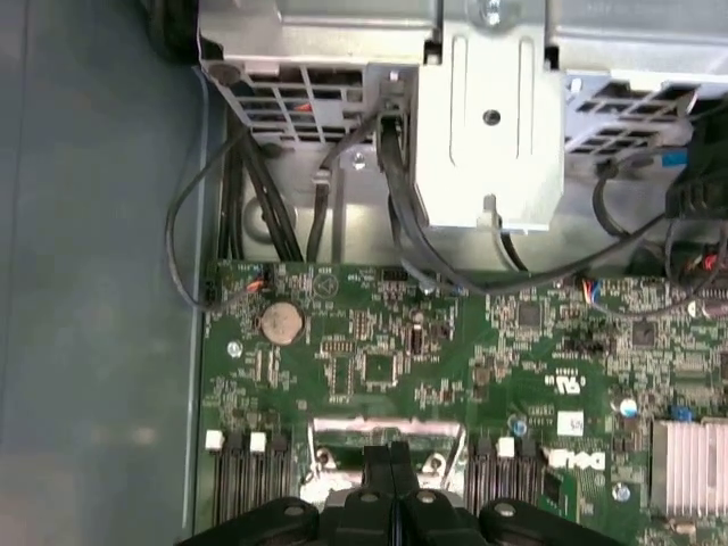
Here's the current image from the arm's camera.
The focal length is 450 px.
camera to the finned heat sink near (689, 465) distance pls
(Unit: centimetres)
21.4 cm or so.
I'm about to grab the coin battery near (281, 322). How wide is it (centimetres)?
2.1 cm
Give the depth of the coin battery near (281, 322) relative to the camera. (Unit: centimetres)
21.9 cm.
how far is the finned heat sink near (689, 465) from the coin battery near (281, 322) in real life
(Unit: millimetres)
It comes to 208 mm.
